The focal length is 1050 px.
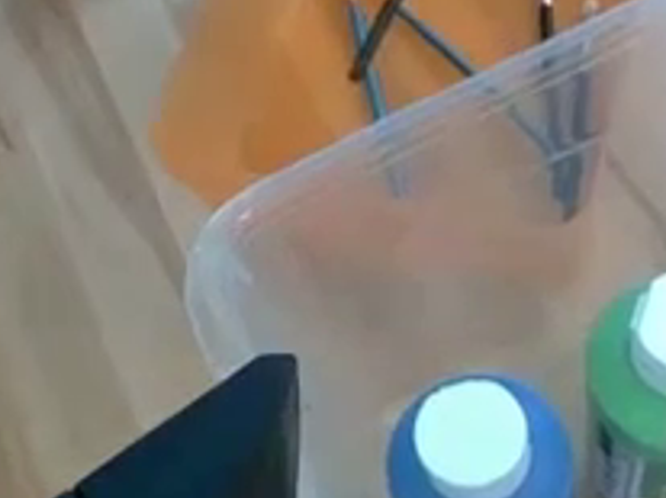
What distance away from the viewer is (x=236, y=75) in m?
0.496

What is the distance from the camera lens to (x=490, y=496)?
25.1 cm

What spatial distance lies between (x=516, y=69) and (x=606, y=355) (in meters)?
0.095

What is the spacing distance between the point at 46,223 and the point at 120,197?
0.037m

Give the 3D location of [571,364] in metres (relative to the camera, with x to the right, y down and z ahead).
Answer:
(0.098, 0.047, 0.424)

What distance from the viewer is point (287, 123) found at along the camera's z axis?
50.8 cm

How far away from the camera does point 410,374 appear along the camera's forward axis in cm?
43.8

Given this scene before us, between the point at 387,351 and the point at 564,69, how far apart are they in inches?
6.57

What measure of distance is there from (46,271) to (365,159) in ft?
0.770

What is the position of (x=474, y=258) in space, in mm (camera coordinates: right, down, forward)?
(57, 4, 412)

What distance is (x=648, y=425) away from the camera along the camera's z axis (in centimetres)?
26.9

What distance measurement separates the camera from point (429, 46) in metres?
0.511

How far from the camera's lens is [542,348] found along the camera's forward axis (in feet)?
1.409

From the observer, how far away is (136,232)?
1.634 feet

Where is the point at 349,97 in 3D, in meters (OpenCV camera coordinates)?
(0.009, -0.074, 0.509)

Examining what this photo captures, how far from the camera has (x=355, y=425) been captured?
434mm

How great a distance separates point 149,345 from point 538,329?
6.69 inches
